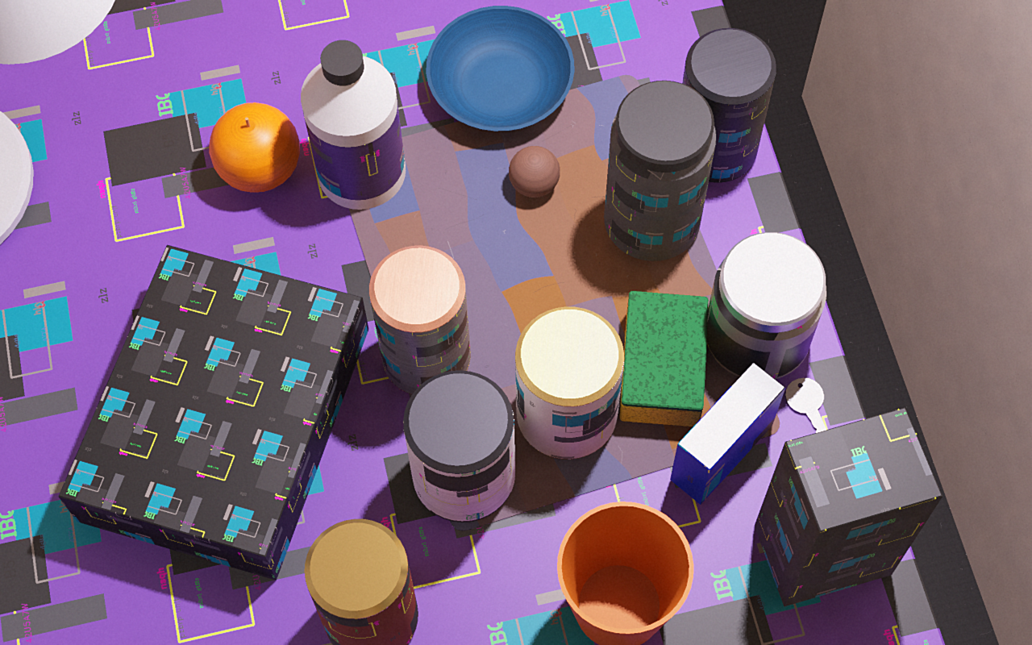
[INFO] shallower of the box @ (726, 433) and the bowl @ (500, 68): The box
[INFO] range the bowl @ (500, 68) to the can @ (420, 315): 30 cm
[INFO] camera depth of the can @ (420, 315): 118 cm
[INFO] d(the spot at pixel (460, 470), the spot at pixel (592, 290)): 23 cm
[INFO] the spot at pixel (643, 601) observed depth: 122 cm
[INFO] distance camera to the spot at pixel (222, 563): 123 cm
